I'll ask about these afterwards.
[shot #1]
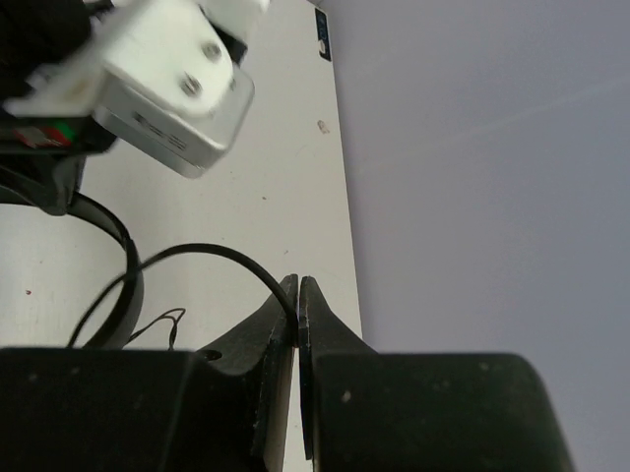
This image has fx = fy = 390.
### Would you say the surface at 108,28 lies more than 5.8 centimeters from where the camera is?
Yep.

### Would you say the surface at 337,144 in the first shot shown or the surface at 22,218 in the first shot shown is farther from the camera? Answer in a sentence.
Checking the surface at 337,144 in the first shot shown against the surface at 22,218 in the first shot shown, the farther from the camera turns out to be the surface at 337,144 in the first shot shown.

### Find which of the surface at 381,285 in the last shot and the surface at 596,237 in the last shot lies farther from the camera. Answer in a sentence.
Of the surface at 381,285 in the last shot and the surface at 596,237 in the last shot, the one sitting further away is the surface at 381,285 in the last shot.

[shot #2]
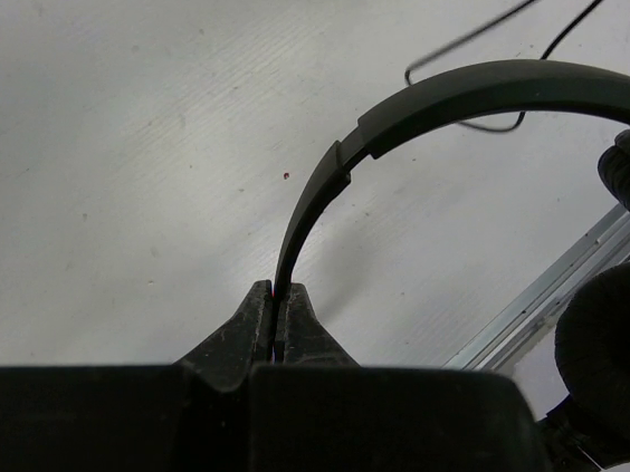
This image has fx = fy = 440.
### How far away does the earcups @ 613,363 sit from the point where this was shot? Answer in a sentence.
In camera coordinates, the earcups @ 613,363 have a depth of 16.2 centimeters.

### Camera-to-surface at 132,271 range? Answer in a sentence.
In this image, the depth of the surface at 132,271 is roughly 26.5 centimeters.

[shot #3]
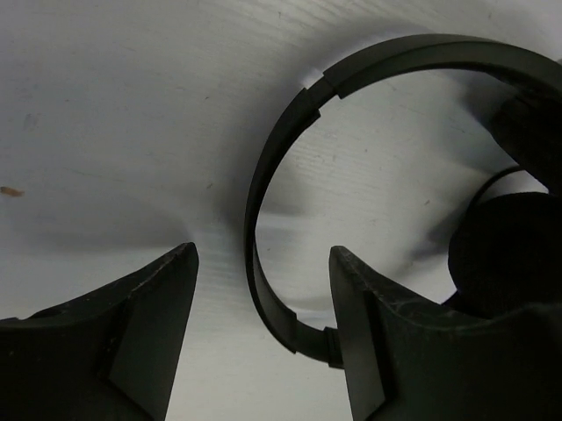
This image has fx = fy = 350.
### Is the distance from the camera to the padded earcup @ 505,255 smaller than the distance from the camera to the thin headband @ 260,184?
Nope.

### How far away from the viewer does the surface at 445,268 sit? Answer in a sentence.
Looking through the camera, the surface at 445,268 is about 22.0 centimeters away.

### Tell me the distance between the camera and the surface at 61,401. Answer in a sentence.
The surface at 61,401 appears at a camera distance of 6.4 centimeters.

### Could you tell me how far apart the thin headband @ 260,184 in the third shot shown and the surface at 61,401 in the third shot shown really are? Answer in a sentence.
Between the thin headband @ 260,184 in the third shot shown and the surface at 61,401 in the third shot shown, the distance is 8.5 centimeters.

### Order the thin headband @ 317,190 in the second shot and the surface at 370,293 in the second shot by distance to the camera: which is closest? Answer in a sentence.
In the depth comparison of the thin headband @ 317,190 in the second shot and the surface at 370,293 in the second shot, the closer one is the thin headband @ 317,190 in the second shot.

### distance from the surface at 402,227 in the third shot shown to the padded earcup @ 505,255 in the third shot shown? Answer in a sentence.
The Euclidean distance from the surface at 402,227 in the third shot shown to the padded earcup @ 505,255 in the third shot shown measures 4.9 centimeters.

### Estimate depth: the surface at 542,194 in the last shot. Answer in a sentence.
Measured from the camera, the surface at 542,194 in the last shot is 16.0 centimeters away.

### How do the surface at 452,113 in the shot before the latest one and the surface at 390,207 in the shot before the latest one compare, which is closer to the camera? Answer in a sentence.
Between the surface at 452,113 in the shot before the latest one and the surface at 390,207 in the shot before the latest one, the one that comes first in depth is the surface at 452,113 in the shot before the latest one.

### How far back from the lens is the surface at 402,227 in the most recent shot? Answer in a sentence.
The depth at the surface at 402,227 in the most recent shot is 18.7 centimeters.

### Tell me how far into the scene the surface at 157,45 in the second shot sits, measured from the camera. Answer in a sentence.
Seen from the camera, the surface at 157,45 in the second shot lies at a depth of 26.0 centimeters.

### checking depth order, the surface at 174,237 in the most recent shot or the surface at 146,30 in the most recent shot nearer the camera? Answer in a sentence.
When the surface at 174,237 in the most recent shot and the surface at 146,30 in the most recent shot are compared by distance to the camera, the closer is the surface at 146,30 in the most recent shot.

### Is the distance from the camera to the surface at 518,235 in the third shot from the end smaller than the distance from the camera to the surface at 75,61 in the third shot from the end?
Nope.

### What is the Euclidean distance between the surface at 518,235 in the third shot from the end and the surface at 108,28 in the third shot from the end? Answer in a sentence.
The distance separating the surface at 518,235 in the third shot from the end and the surface at 108,28 in the third shot from the end is roughly 55.8 centimeters.

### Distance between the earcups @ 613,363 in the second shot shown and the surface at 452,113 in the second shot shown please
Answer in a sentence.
The segment joining the earcups @ 613,363 in the second shot shown and the surface at 452,113 in the second shot shown has a length of 12.6 centimeters.

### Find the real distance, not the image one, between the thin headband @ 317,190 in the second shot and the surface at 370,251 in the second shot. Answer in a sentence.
distance from the thin headband @ 317,190 in the second shot to the surface at 370,251 in the second shot is roughly 20.8 centimeters

